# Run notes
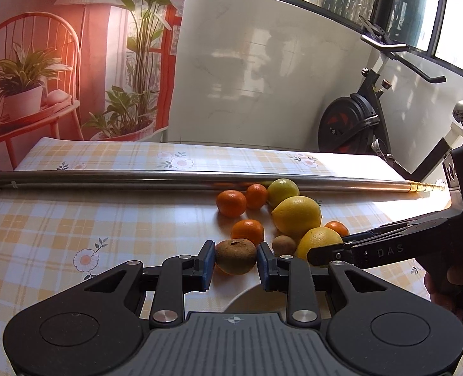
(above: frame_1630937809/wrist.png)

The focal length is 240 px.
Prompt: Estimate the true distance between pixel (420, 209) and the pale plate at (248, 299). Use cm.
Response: 49.1

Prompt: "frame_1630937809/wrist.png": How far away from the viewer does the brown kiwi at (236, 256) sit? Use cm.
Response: 13.2

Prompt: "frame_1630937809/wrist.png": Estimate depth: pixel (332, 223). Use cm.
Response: 29.2

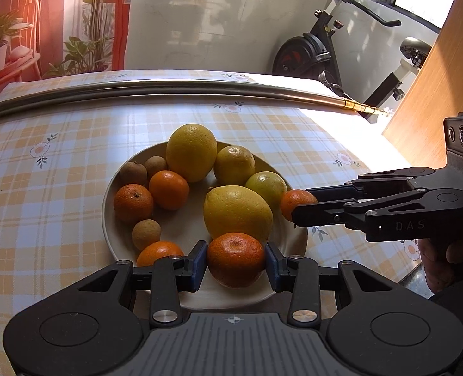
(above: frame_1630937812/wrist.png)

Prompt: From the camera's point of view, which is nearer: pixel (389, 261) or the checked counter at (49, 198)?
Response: checked counter at (49, 198)

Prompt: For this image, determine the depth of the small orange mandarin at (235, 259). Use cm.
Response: 13.0

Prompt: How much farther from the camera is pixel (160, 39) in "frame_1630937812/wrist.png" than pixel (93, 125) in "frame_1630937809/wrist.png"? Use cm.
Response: 37.3

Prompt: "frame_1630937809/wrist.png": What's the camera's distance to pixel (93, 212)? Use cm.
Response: 26.7

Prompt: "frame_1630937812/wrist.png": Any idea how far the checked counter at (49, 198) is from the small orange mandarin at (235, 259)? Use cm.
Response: 21.3

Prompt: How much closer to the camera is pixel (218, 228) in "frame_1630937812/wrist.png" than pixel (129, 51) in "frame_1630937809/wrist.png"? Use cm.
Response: 55.7

